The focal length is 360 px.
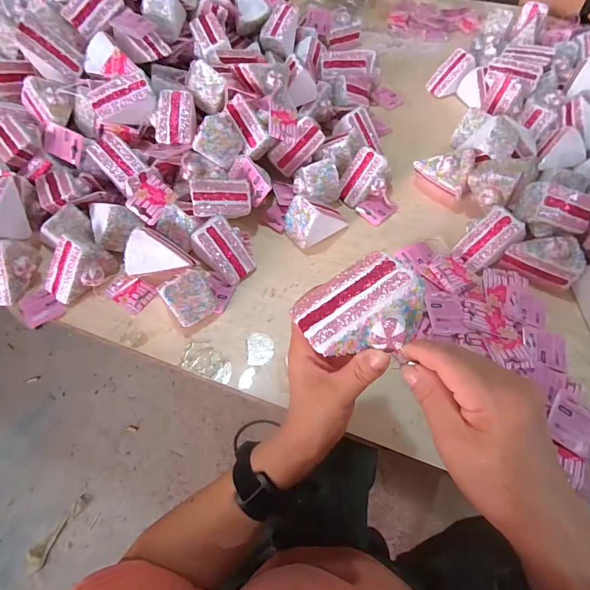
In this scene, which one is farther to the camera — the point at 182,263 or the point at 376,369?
the point at 182,263

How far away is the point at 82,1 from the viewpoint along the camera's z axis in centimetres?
55.2

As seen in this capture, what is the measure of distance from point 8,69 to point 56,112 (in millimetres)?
122

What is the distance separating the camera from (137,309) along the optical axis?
492 millimetres

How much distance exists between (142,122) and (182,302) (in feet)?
1.036

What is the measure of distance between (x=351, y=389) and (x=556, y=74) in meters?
0.765

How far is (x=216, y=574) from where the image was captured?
0.298 m

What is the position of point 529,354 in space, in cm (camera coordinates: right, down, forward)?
(28.0, 7.1, 42.7)

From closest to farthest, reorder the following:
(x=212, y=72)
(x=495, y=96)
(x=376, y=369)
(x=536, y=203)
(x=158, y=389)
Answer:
1. (x=376, y=369)
2. (x=536, y=203)
3. (x=212, y=72)
4. (x=495, y=96)
5. (x=158, y=389)

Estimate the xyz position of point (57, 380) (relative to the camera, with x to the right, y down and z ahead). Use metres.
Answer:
(-0.741, 0.266, 1.115)

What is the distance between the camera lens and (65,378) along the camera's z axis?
1117 mm

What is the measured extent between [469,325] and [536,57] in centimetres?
57.2

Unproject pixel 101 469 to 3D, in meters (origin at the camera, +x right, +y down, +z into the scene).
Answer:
(-0.545, 0.492, 1.008)

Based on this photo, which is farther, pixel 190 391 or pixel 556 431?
pixel 190 391

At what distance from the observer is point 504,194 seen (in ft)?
1.660

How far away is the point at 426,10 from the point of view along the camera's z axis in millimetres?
884

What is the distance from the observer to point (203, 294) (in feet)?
1.503

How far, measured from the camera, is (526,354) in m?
0.425

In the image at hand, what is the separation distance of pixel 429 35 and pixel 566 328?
0.743 meters

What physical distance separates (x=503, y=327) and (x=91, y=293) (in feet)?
1.805

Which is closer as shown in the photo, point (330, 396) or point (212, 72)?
point (330, 396)

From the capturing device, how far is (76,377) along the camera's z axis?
1.119 m

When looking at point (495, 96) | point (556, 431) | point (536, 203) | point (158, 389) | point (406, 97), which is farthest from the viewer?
point (158, 389)
